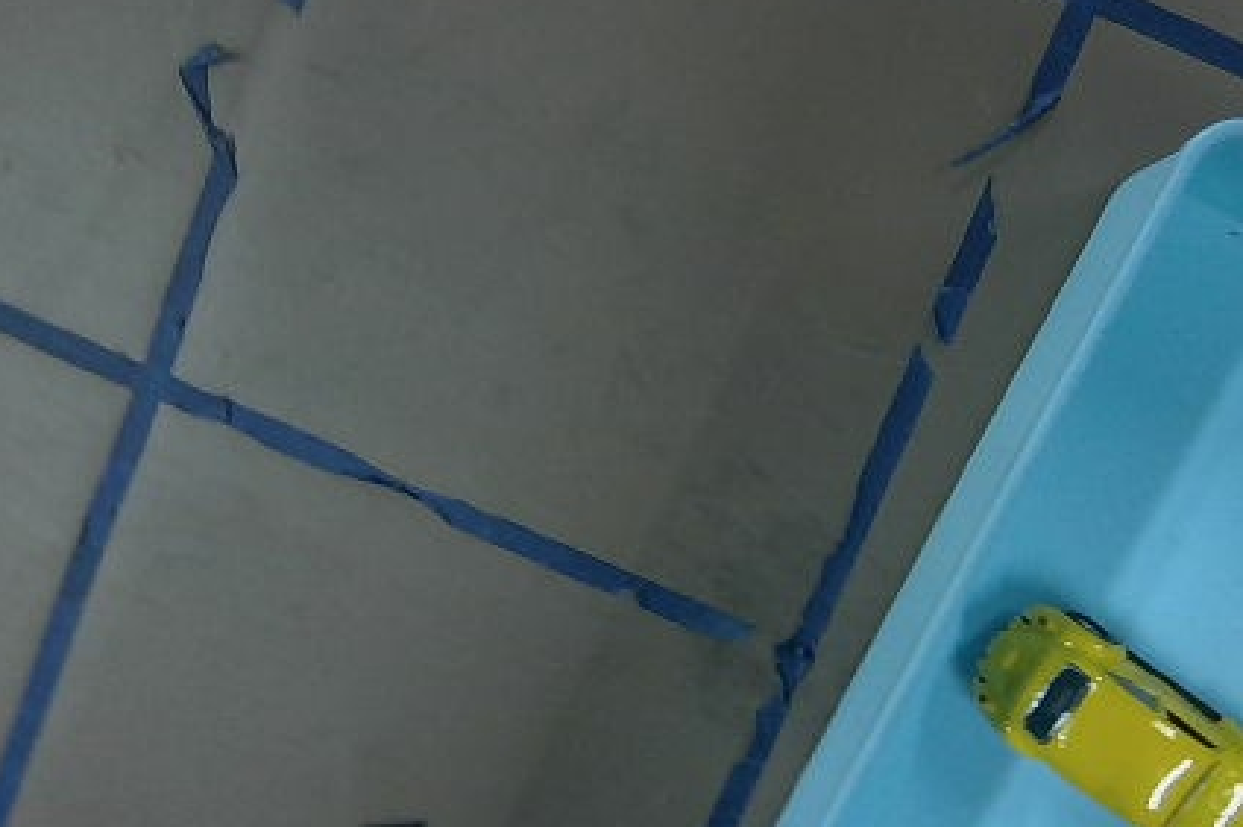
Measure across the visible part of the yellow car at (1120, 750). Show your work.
Real size ≈ 4.4 cm
Endpoints: (1090, 794), (1169, 681)
Size in pixels = √((1169 - 1090)² + (794 - 681)²) = 138 px
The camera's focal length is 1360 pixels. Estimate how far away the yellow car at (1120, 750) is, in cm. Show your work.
Depth = focal length × real size / size in pixels = 1360 × 4.4 / 138 = 43.4 cm
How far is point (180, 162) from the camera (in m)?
0.452
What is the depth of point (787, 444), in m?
0.450
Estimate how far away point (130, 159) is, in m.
0.452
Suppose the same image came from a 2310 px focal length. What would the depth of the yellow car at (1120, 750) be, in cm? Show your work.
Depth = focal length × real size / size in pixels = 2310 × 4.4 / 138 = 73.7 cm
